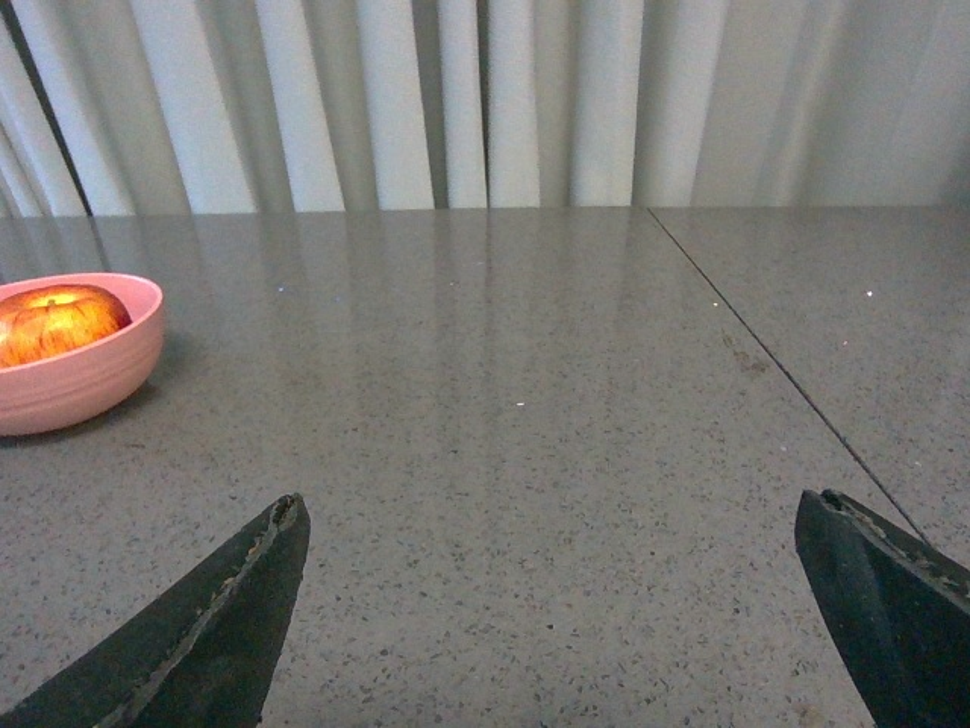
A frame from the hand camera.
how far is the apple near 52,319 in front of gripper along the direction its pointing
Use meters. 0.209 meters
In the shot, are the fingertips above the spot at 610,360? no
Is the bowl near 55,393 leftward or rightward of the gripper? left
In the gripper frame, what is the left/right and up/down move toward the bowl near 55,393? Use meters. 0.216 meters left; 0.084 meters down
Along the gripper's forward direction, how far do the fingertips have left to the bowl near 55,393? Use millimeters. 168 millimeters
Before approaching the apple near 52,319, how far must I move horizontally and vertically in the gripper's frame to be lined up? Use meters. 0.237 meters left; 0.064 meters down
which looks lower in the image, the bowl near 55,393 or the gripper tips the gripper tips
